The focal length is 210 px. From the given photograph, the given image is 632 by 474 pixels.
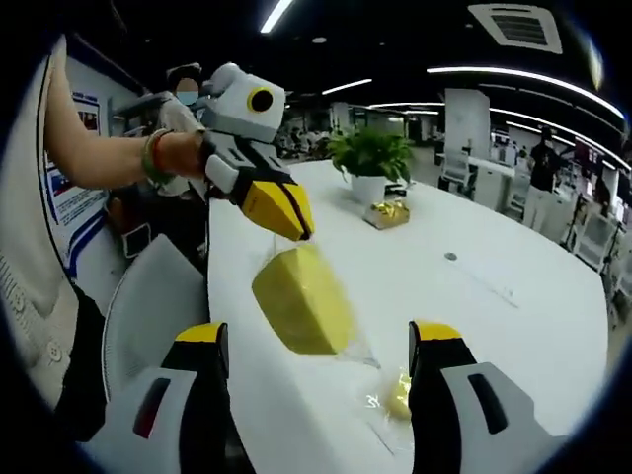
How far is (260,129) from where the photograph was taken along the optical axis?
0.187 m

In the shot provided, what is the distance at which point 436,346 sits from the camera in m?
0.070

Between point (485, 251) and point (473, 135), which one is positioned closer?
point (485, 251)

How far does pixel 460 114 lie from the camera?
3418mm

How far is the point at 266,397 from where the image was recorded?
23.0 cm

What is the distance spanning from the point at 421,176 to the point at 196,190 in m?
4.284

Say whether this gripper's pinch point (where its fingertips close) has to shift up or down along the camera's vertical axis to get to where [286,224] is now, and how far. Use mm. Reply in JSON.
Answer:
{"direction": "up", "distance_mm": 62}

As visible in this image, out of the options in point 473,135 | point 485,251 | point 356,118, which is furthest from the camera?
point 356,118

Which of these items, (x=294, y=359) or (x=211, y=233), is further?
(x=211, y=233)

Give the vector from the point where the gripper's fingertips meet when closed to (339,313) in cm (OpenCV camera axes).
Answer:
(0.5, 0.3, 1.7)

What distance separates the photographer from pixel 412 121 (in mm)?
4640

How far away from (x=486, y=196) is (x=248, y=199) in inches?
131.50

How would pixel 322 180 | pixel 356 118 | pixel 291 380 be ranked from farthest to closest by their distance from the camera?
pixel 356 118, pixel 322 180, pixel 291 380

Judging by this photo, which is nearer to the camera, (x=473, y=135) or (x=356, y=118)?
(x=473, y=135)

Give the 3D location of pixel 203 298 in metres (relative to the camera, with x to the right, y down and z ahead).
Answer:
(-0.273, 0.155, 0.432)

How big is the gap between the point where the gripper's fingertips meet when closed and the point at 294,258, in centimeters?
5.2

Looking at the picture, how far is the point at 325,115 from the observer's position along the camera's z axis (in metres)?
5.264

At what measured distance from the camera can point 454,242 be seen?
55.8 cm

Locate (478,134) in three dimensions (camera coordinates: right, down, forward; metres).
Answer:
(3.639, -2.249, 3.260)

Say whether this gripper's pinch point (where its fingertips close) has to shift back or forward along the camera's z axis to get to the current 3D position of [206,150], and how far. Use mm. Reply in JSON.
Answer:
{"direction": "forward", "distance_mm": 29}

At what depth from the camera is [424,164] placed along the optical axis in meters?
4.314

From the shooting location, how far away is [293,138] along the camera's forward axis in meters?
5.474

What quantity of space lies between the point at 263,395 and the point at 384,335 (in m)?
0.225

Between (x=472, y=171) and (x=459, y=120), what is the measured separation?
2.276m

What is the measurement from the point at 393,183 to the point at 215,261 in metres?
0.952

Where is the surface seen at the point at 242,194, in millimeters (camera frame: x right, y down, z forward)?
(-54, -29, 142)

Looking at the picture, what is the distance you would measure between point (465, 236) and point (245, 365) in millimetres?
726
